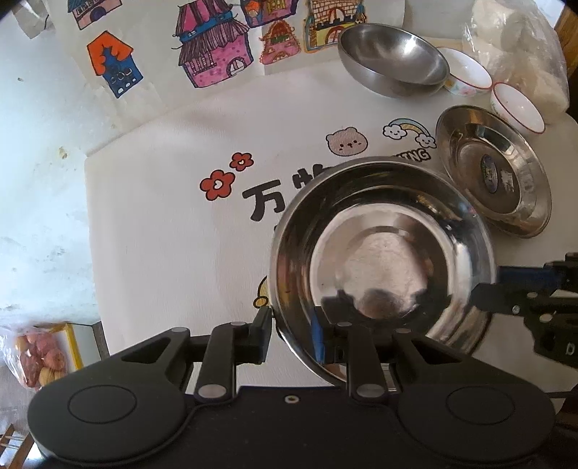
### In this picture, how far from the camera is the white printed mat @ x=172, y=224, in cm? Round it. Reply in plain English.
Close to 22 centimeters.

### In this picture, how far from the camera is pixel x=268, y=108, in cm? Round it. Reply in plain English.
Close to 26 centimeters.

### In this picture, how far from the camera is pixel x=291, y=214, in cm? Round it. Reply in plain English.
Close to 18 centimeters.

